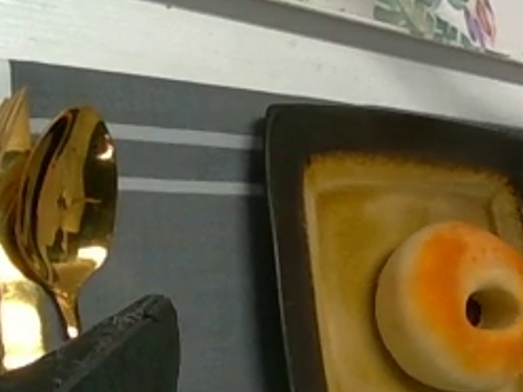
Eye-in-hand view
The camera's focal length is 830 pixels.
> what move in the camera's directions, left/right, up/down and forward/back, gets the doughnut located at (460,289) to where the cutlery located at (70,188) is?
A) 0.149 m left, 0.044 m down and 0.094 m back
B) 0.149 m left, 0.044 m up and 0.094 m back
C) 0.149 m right, 0.044 m down and 0.094 m back
D) 0.149 m right, 0.044 m up and 0.094 m back
B)
> Assess: is the cutlery located at (70,188) narrow enough for a finger spread of 0.06 m?
A) Yes
B) No
A)
